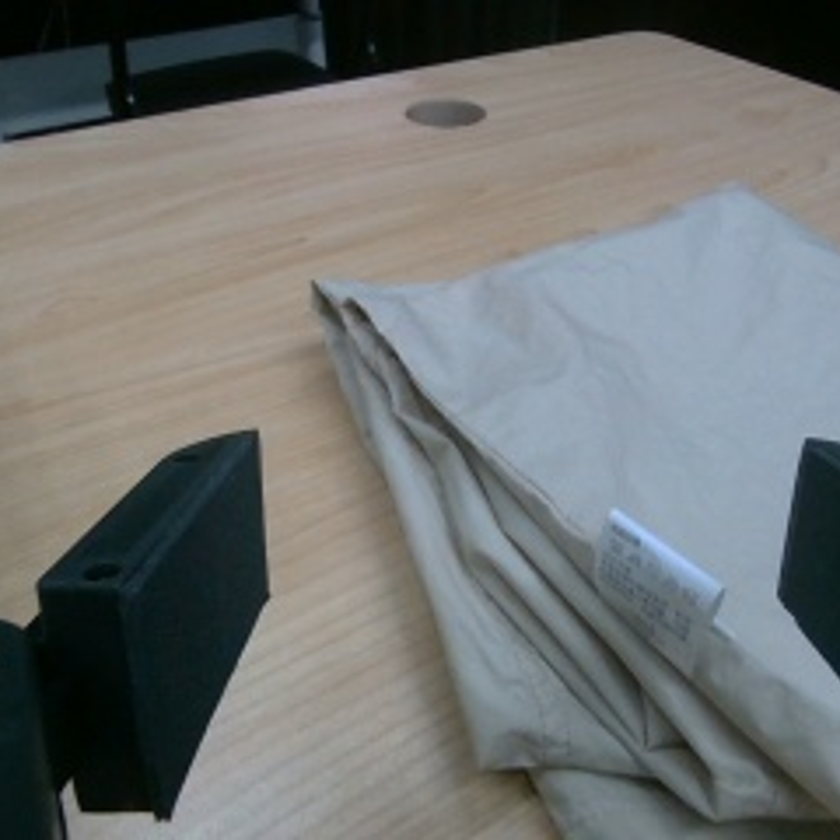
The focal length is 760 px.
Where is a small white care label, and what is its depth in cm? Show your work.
Pixel: (656, 586)
Edges: (598, 553), (704, 628)
Apparent size = sqrt((704 - 598)^2 + (628 - 553)^2) = 130 px
Actual size: about 2.4 cm
Distance from the camera = focal length * actual size / apparent size = 760 * 2.4 / 130 = 14.0 cm
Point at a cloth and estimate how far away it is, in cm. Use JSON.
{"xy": [614, 376], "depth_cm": 21.3}
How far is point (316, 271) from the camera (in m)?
0.320
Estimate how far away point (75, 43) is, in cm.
173.6
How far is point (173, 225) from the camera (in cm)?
34.9
